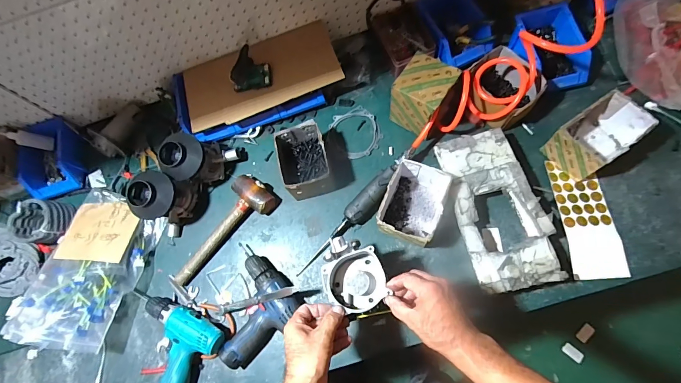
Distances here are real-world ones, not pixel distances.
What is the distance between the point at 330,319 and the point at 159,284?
48.8 cm

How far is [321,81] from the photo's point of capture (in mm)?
755

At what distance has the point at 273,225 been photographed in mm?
769

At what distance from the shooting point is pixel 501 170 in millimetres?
667

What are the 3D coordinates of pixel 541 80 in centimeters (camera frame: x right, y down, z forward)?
(41.5, -22.9, 68.7)

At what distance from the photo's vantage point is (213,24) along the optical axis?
73.3cm

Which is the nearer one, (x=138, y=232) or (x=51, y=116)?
(x=138, y=232)

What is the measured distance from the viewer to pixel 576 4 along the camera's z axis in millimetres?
745

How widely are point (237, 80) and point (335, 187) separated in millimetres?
324

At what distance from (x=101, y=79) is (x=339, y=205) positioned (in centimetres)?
64.8

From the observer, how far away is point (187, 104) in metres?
0.799

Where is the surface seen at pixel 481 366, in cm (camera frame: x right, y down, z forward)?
(16.8, 20.8, 39.8)

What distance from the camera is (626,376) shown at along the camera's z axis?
1191 millimetres

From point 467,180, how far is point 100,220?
0.800 metres

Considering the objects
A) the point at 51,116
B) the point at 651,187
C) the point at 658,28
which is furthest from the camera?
the point at 51,116

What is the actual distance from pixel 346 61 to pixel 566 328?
1.236 metres

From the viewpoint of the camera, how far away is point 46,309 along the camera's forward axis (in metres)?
0.713

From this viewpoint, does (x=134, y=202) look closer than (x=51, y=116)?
Yes

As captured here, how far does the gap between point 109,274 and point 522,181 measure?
88.6 centimetres

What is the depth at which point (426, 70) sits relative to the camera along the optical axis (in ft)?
2.186

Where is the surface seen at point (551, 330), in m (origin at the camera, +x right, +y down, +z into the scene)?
(0.783, 0.517, 1.240)

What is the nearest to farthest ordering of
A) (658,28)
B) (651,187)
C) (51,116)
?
(658,28) → (651,187) → (51,116)

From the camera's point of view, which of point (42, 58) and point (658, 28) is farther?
point (42, 58)
